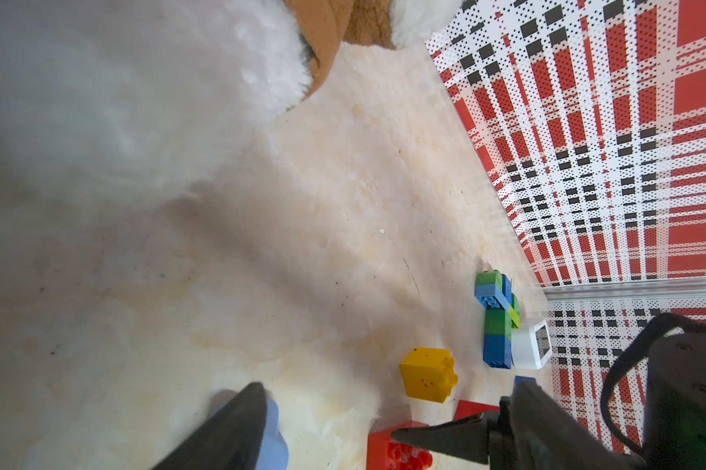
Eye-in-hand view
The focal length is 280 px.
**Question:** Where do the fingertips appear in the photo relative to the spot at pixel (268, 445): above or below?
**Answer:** above

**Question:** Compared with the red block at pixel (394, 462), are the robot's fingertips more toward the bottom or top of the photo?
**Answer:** top

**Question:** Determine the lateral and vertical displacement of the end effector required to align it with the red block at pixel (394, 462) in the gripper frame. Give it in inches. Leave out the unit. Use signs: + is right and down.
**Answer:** (0.2, 5.9)

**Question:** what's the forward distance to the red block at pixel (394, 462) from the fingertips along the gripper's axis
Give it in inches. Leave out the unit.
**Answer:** 2.2

